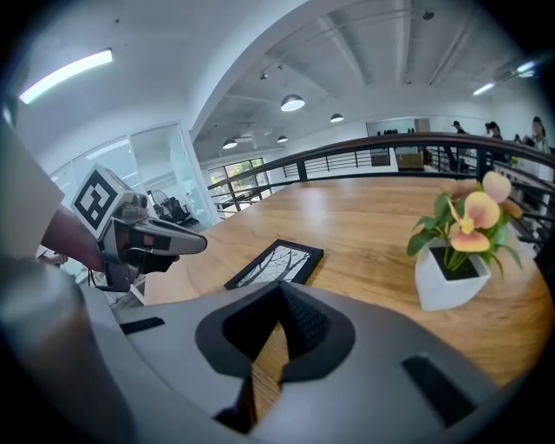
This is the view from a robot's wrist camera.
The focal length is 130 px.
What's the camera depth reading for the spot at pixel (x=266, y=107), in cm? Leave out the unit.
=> 362
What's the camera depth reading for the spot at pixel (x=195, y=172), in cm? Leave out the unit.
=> 210
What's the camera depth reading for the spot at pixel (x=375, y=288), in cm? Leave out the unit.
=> 14
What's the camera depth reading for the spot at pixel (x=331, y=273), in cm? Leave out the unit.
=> 19
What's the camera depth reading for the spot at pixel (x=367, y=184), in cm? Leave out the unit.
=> 54
